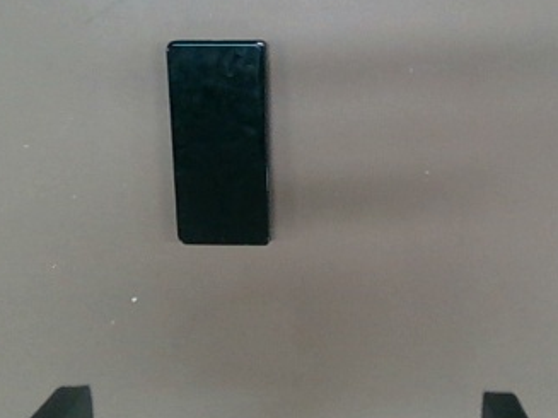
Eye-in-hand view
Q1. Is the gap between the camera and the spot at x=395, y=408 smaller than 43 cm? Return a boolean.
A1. false

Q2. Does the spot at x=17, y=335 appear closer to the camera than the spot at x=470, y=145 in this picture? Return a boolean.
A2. false

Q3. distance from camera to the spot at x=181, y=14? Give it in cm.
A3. 47.1 cm

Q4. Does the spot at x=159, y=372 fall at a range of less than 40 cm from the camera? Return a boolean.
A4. false

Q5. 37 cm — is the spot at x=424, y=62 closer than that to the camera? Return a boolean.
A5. false

